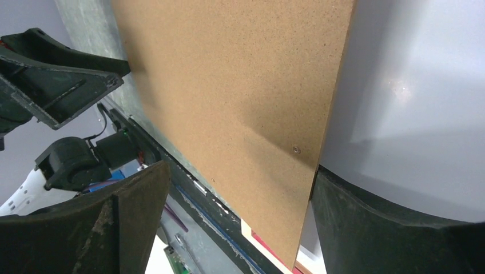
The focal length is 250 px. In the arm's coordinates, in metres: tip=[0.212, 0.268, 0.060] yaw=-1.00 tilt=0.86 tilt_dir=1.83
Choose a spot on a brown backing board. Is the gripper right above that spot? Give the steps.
Brown backing board: at (234, 60)
Where the gripper would land: (266, 149)
Gap right in the picture ≈ -0.029 m
Gap up in the picture ≈ 0.053 m
Picture right, in the arm's axes = (cos(yaw), sin(yaw)) = (cos(-1.00), sin(-1.00)) = (0.540, -0.841)
Picture up, in the arm's axes = (-sin(yaw), cos(yaw)) = (0.841, 0.540)
Move = gap right · picture right + gap up · picture up = -0.029 · (0.540, -0.841) + 0.053 · (0.841, 0.540) = (0.029, 0.053) m
Goal = tip + move = (0.212, 0.268) + (0.029, 0.053) = (0.241, 0.321) m
Distance to move = √(0.029² + 0.053²) = 0.060 m
Lined up (within 0.02 m)? 0.060 ≥ 0.02, so no
